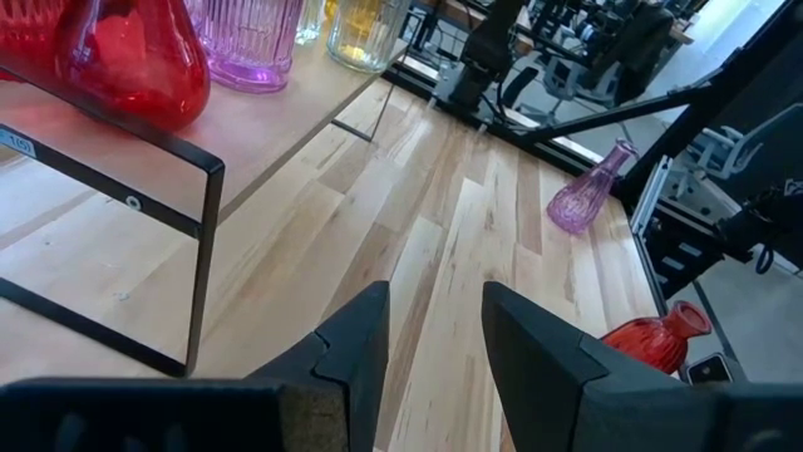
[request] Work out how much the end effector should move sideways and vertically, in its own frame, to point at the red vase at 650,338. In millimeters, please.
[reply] right 228 and down 177
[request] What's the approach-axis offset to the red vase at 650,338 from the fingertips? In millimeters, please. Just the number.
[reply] 236
